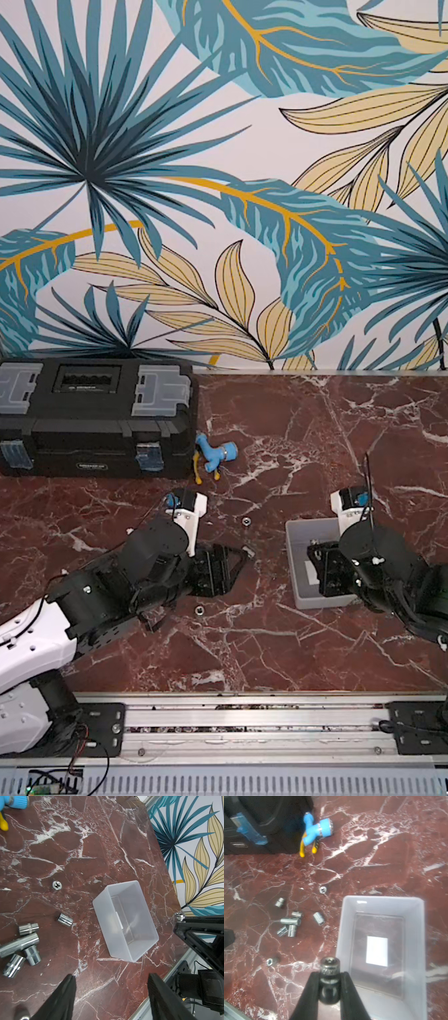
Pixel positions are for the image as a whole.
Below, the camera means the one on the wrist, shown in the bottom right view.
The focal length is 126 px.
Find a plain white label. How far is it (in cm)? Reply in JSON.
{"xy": [377, 949], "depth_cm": 23.2}
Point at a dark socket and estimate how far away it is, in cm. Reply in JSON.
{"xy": [327, 965], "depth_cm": 8.5}
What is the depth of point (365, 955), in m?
0.236
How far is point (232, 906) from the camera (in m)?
0.410
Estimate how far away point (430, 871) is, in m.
0.240
